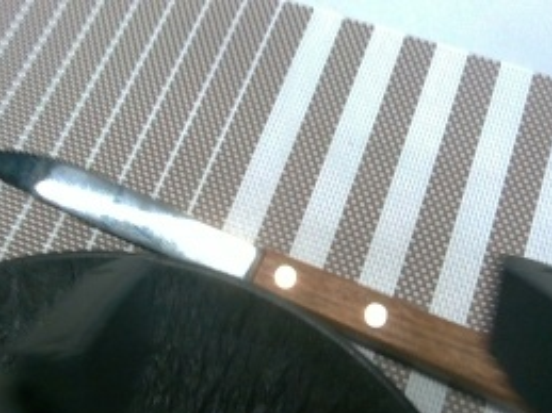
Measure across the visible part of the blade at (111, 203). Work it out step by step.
Actual size: about 1.5 cm
Endpoints: (100, 229), (119, 186)
Size in pixels = sqrt((119 - 100)^2 + (229 - 186)^2) = 47 px
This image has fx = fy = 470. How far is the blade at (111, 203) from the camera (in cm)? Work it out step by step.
Depth = focal length * actual size / size in pixels = 470 * 1.5 / 47 = 15.0 cm
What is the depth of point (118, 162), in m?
0.153
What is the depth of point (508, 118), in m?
0.153
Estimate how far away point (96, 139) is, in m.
0.156
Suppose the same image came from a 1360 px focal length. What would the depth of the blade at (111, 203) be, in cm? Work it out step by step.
Depth = focal length * actual size / size in pixels = 1360 * 1.5 / 47 = 43.4 cm
